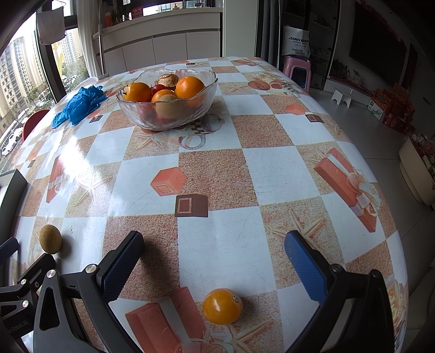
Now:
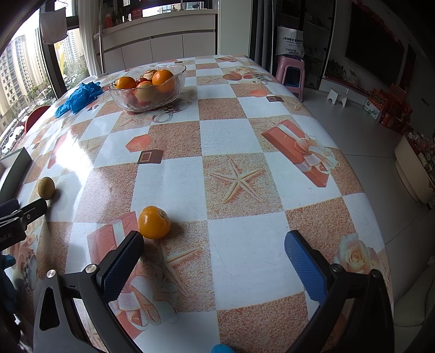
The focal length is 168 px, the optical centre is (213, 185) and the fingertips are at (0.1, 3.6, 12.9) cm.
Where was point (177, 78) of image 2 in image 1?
[210, 90]
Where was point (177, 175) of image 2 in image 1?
[235, 235]
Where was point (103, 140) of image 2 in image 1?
[116, 170]
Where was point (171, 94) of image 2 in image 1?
[202, 110]
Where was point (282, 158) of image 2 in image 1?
[339, 200]
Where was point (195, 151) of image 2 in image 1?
[249, 198]
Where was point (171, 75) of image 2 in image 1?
[202, 86]
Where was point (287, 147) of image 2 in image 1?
[341, 185]
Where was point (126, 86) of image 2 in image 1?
[139, 95]
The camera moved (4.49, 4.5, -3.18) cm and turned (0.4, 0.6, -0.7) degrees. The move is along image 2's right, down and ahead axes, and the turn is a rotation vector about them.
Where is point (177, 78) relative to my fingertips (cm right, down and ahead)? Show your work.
Same point in image 1: (210, 90)
Lens distortion: too large to triangulate
Estimated depth ≈ 18.9 cm
Right of the camera ≈ -4.9 cm
Down from the camera ≈ -14.5 cm
Offset = (right, down, depth) − fingertips = (-4.9, -14.5, 18.9) − (0.1, 3.6, 12.9) = (-5.0, -18.1, 6.0) cm
Would the fingertips close on that exact spot? no
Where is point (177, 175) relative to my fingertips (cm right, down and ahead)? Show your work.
Same point in image 1: (235, 235)
Lens distortion: small
With the camera's turn undone = (235, 235) rotated by (-0.4, -0.6, 0.7) degrees = (233, 236)
Parallax in y = 236 − 175 = 61 px
Pixels from centre = 236 − 185 = 51 px
Depth = (focal length × move down − pixels from centre × move ahead) / parallax = (168 × 4.5 − 51 × (-3.18)) / 61 = (756 − (-162.18)) / 61 = 918.18 / 61 = 15.1 cm
Right of the camera = (x − centre x) × depth / focal length = (177 − 213) × 15.1 / 168 = -3.2 cm
Down from the camera = (y − centre y) × depth / focal length = (175 − 185) × 15.1 / 168 = -0.9 cm
Offset = (right, down, depth) − fingertips = (-3.2, -0.9, 15.1) − (0.1, 3.6, 12.9) = (-3.3, -4.5, 2.2) cm
Would the fingertips close on that exact spot? no
